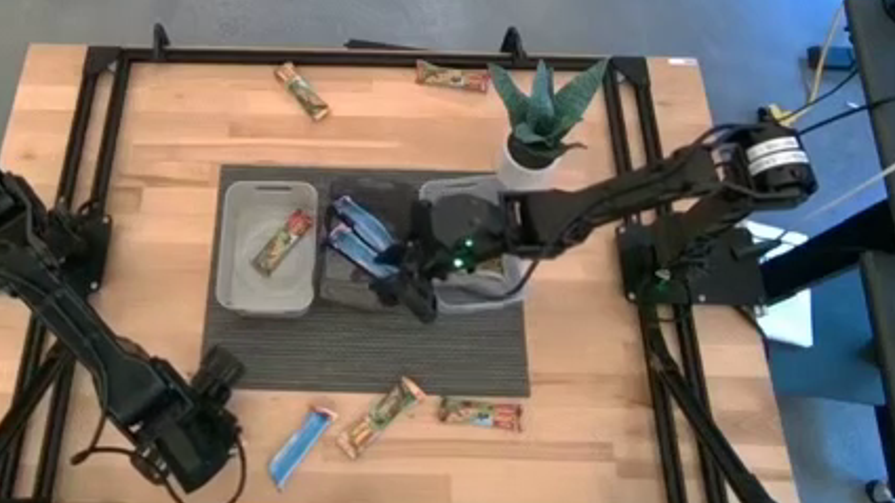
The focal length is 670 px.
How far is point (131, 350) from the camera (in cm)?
72.8
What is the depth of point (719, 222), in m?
0.80
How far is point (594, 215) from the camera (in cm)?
75.8
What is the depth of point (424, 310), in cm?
83.1
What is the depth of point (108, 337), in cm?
69.6
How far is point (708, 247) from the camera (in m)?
0.89
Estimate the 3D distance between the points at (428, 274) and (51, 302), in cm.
45.0
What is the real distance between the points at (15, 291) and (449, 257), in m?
0.50
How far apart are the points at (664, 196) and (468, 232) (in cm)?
21.0
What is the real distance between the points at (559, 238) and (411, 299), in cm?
19.0
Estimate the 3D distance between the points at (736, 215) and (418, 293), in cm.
38.3
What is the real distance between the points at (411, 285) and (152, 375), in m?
0.32
